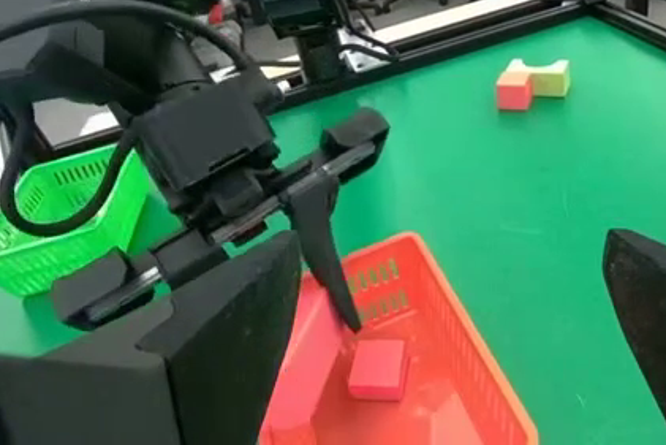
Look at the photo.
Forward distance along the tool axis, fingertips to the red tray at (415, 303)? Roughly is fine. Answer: 181 mm
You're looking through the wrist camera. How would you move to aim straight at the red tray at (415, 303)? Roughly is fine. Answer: 1 mm to the left, 147 mm down
